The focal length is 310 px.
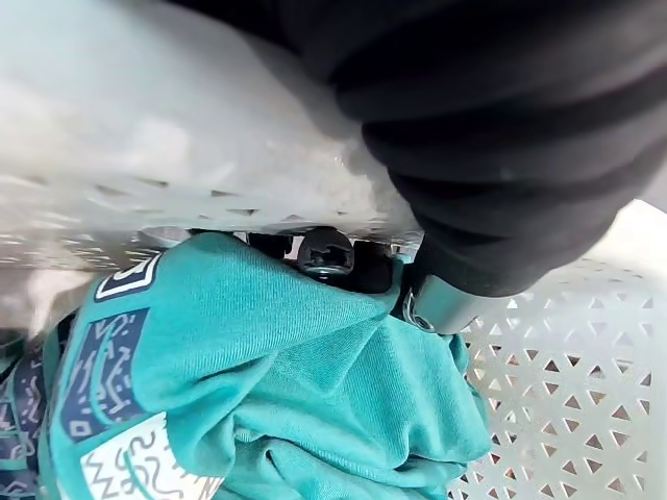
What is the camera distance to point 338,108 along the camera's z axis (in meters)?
0.06

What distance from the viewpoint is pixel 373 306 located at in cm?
9.0

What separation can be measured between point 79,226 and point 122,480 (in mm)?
73

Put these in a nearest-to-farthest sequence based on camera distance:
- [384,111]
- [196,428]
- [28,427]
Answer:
[384,111] < [196,428] < [28,427]

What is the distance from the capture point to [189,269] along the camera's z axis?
8.8 cm

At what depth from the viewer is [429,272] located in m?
0.08

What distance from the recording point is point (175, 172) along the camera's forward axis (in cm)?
6.6

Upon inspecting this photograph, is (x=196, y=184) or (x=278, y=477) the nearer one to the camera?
(x=196, y=184)

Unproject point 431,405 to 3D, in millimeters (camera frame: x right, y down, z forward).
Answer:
(38, 60, 131)

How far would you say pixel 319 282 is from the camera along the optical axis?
87 mm

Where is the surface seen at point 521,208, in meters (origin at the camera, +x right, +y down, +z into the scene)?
(0.032, -0.009, 0.056)

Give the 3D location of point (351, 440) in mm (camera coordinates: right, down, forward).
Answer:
(4, 68, 120)

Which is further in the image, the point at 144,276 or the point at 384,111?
the point at 144,276

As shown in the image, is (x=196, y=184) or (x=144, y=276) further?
(x=144, y=276)

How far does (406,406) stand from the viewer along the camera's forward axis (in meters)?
0.12

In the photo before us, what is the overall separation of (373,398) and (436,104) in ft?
0.35

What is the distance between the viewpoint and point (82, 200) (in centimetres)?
7.9

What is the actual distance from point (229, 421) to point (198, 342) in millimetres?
30

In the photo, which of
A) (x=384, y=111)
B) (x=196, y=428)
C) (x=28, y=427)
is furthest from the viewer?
(x=28, y=427)

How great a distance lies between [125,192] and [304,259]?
0.04 metres

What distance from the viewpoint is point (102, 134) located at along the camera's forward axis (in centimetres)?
5.4

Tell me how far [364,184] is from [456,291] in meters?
0.04

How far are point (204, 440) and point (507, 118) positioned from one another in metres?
0.10
